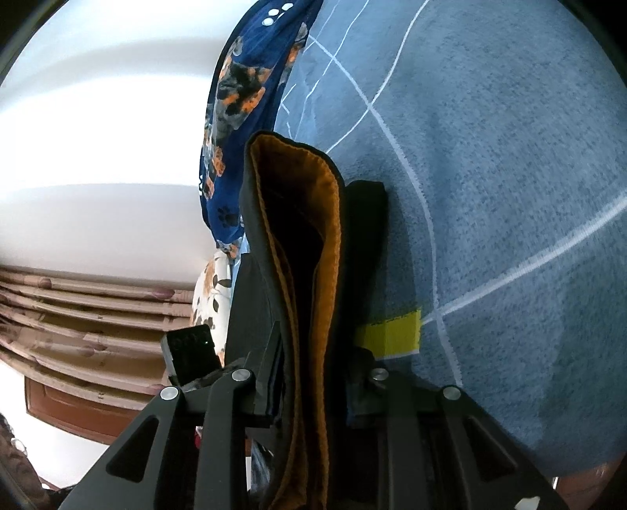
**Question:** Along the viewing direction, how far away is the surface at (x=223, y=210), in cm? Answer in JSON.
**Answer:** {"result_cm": 58.8}

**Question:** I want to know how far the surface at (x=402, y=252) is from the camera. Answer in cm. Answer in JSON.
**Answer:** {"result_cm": 10.1}

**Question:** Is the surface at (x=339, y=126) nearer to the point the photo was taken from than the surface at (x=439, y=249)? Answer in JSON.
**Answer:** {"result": false}

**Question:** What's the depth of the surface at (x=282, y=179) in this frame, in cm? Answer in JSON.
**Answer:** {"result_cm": 10.4}

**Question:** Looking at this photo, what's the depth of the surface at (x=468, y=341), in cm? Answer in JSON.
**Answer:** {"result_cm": 6.6}

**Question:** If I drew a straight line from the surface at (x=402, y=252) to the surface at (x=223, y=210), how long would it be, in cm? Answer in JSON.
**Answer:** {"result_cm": 57.5}

